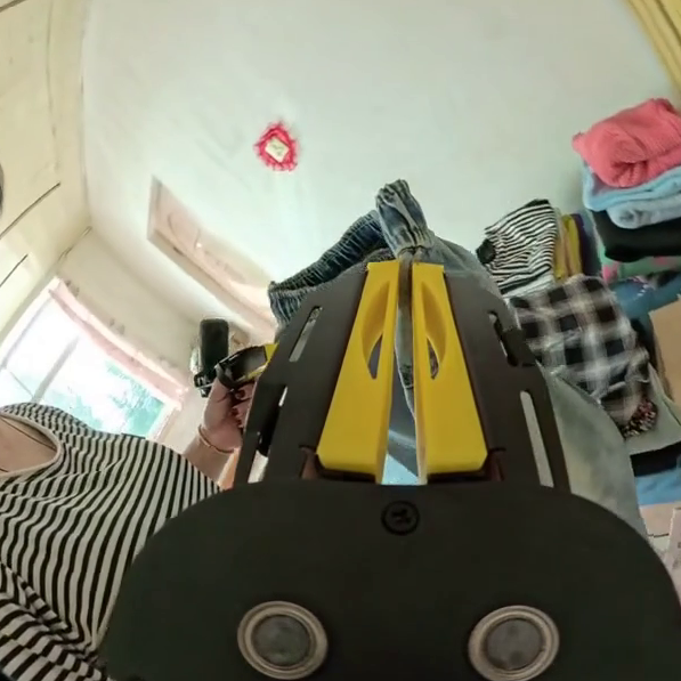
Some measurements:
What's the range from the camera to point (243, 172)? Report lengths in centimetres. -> Roughly 149.6 cm from the viewpoint.
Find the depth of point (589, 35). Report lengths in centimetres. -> Looks like 42.0 cm.
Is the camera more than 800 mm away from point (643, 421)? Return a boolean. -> false
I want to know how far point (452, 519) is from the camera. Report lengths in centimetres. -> It's 5.0 cm away.
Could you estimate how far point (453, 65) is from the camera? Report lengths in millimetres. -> Its depth is about 695 mm.
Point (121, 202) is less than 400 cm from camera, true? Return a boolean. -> true
